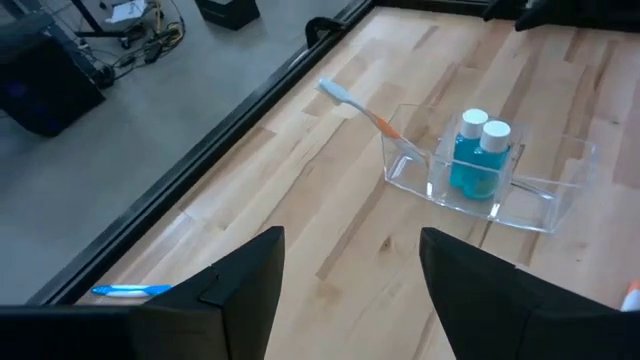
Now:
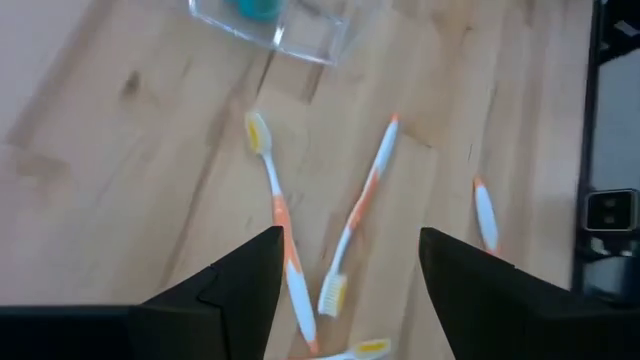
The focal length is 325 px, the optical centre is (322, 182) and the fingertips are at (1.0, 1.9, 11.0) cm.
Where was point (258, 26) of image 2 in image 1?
[478, 204]
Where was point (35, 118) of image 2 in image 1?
[332, 262]
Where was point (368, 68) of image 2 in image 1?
[591, 237]
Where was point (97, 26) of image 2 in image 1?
[371, 208]
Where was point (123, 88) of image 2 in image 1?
[381, 246]
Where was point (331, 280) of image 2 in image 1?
out of view
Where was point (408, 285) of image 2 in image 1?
out of view
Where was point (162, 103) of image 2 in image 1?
[405, 256]
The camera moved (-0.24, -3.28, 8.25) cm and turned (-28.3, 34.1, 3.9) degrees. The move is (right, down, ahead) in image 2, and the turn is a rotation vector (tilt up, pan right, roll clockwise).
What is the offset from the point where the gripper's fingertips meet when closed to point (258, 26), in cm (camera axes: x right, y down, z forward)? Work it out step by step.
In image 1: (478, 204)
Lens distortion: small, but the shift is too small to rely on once the turn is undone
Estimated depth ≈ 27.0 cm
Right of the camera ≈ -5.4 cm
Down from the camera ≈ -13.1 cm
From the fingertips = (right, down, depth) - fingertips = (-5.4, -13.1, 27.0) - (1.0, 1.9, 11.0) = (-6.4, -15.0, 16.0) cm
If I closed now, would that point be between the fingertips? no
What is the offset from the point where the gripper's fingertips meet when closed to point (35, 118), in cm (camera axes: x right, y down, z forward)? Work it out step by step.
In image 1: (332, 262)
Lens distortion: small
With the camera's turn undone = (332, 262) rotated by (28.3, -34.1, -3.9) degrees = (112, 99)
Parallax in x = 112 - 35 = 77 px
Pixels from centre = 112 - 322 = -210 px
Depth = (focal length × move right - pixels from centre × move ahead) / parallax = (325 × (-0.24) - (-210) × 8.25) / 77 = (-78 - (-1732.5)) / 77 = 1654.5 / 77 = 21.5 cm
Right of the camera ≈ -19.3 cm
Down from the camera ≈ -4.3 cm
From the fingertips = (right, down, depth) - fingertips = (-19.3, -4.3, 21.5) - (1.0, 1.9, 11.0) = (-20.3, -6.2, 10.5) cm
If I closed now, would that point be between the fingertips? no
